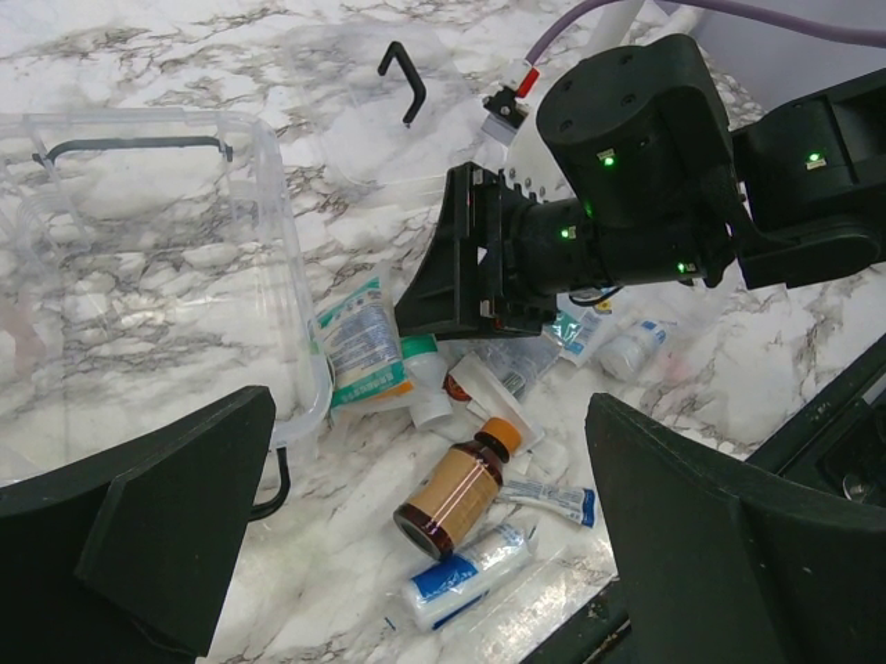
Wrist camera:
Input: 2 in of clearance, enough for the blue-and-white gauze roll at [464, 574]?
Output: yes
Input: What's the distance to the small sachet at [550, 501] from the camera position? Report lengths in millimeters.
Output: 390 mm
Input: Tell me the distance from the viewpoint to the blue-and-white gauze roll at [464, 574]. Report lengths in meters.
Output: 0.33 m
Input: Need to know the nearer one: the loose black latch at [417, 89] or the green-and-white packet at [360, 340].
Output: the green-and-white packet
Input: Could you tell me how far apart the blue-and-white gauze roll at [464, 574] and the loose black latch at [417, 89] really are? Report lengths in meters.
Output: 0.41 m
